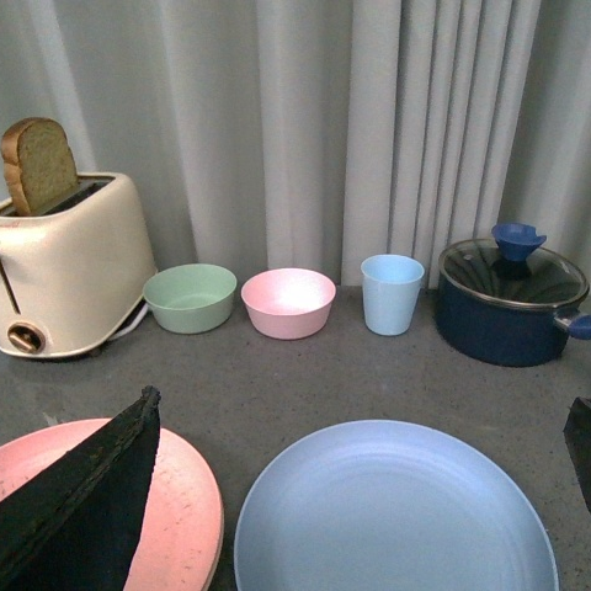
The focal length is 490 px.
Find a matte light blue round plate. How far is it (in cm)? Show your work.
Position in the image: (383, 505)
Edges: (244, 505), (531, 505)
Size in the image = 531 - 244 = 287 px
Real size ≈ 21.3 cm
Depth = focal length * real size / size in the image = 490 * 21.3 / 287 = 36.4 cm
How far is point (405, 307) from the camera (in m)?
0.569
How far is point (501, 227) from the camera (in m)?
0.557
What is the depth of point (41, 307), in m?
0.487
